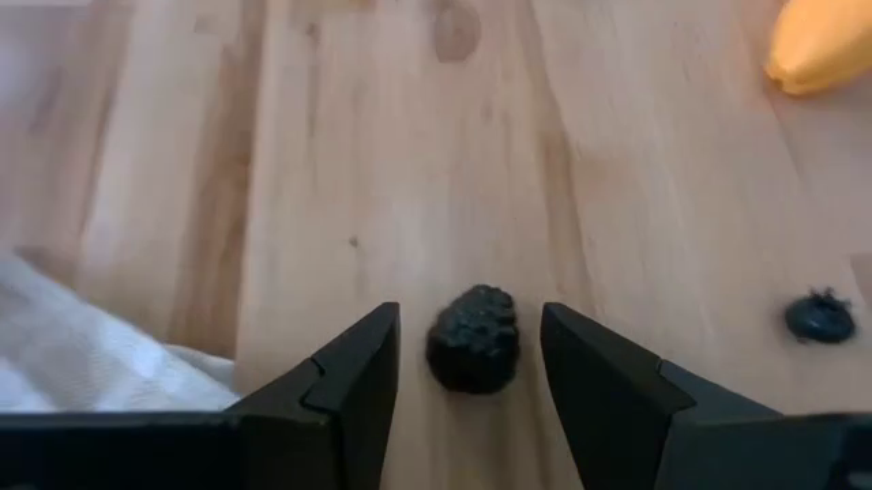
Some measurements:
(1) Looking at the dark berry, how wide is it? Measure in meters. Just the number.
Solution: 0.023
(2) At what distance from the camera does the dark berry appear? Measure in meters. Just the number.
Solution: 0.106
